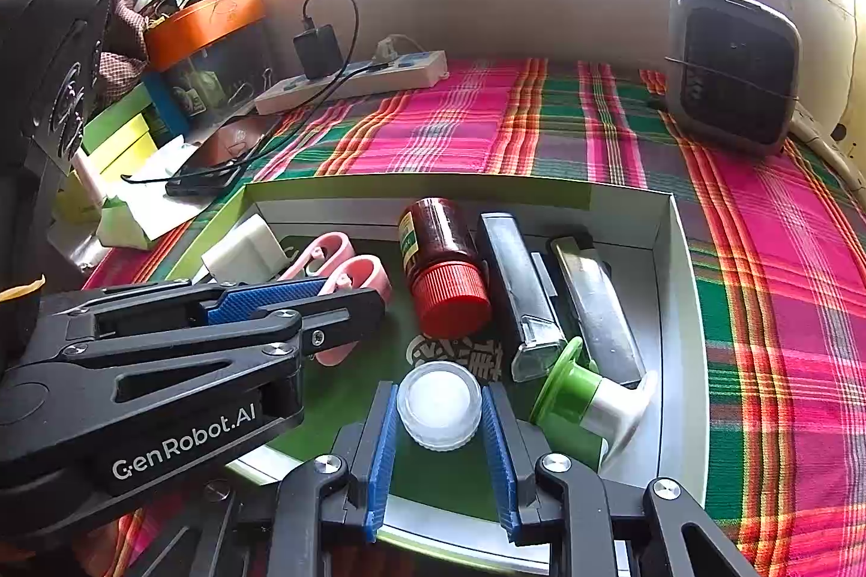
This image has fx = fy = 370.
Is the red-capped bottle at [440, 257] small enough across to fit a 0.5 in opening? no
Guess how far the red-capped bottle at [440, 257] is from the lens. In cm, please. The depth is 13.8 cm.
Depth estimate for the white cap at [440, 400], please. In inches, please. It's about 4.6 in away.
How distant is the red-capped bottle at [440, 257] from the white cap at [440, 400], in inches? It's about 2.1 in.
